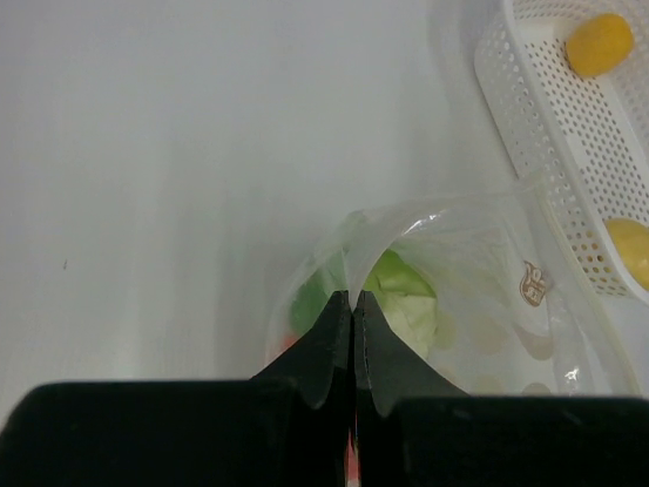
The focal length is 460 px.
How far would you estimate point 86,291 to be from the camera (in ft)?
1.054

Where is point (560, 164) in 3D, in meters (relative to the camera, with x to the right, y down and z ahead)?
(0.204, -0.068, 0.384)

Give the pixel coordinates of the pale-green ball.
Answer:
(405, 297)

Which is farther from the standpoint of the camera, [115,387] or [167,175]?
[167,175]

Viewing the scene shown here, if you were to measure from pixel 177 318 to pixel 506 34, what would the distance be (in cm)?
36.4

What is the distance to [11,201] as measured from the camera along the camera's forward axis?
1.052ft

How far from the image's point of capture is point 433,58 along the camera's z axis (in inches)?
18.22

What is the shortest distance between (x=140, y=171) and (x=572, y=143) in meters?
0.439

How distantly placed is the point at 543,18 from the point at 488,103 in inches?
5.74

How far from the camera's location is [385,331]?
0.358 ft

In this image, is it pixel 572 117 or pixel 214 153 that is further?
pixel 572 117

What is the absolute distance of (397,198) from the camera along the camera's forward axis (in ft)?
1.349

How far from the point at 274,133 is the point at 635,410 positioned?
37.8 cm

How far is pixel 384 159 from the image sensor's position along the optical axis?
0.417m

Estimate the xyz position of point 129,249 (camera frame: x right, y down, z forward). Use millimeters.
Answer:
(-139, 4, 336)

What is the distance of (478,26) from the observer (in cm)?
49.2

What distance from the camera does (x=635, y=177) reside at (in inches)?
20.15

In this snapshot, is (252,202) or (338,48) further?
(338,48)
